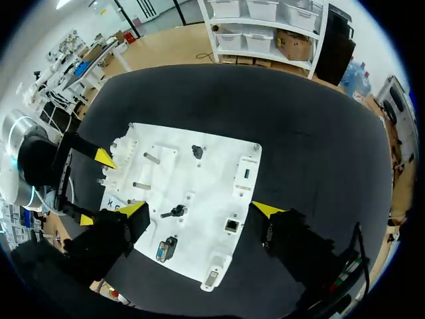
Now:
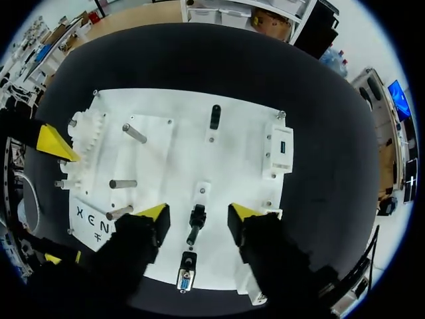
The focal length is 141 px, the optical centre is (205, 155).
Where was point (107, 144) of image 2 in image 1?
[136, 161]
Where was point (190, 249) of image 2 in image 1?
[175, 236]
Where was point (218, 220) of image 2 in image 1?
[197, 220]
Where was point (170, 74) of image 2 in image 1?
[181, 115]
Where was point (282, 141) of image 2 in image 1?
[247, 169]
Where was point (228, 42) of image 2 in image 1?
[228, 84]
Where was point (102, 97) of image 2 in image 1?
[135, 128]
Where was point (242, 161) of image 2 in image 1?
[218, 181]
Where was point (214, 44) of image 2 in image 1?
[216, 87]
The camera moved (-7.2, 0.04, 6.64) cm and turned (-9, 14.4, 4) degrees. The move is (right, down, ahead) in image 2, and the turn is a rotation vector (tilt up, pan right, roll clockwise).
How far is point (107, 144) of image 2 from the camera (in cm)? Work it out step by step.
In image 1: (136, 161)
Lens distortion: too large to triangulate
Depth ≈ 15.1 cm
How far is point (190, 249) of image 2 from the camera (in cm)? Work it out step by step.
In image 1: (175, 236)
Lens distortion: too large to triangulate
Depth ≈ 13.1 cm
